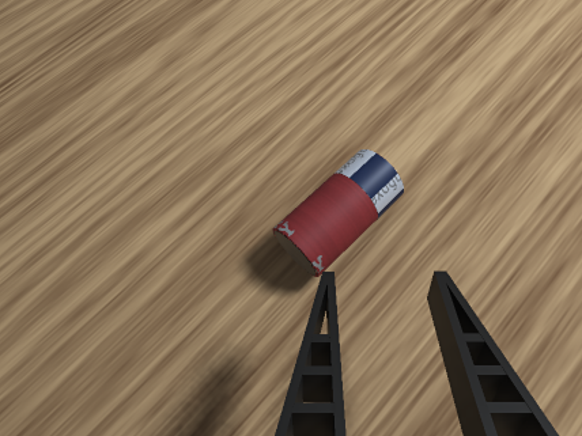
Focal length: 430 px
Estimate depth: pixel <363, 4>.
about 24.0 centimetres
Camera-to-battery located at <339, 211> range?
about 16.0 centimetres
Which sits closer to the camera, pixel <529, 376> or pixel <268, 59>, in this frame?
pixel <529, 376>
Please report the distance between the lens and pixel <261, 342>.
about 16.8 centimetres
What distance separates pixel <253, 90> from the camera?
about 22.1 centimetres
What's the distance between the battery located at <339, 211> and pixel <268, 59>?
about 11.2 centimetres
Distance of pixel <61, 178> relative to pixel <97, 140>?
about 2.5 centimetres
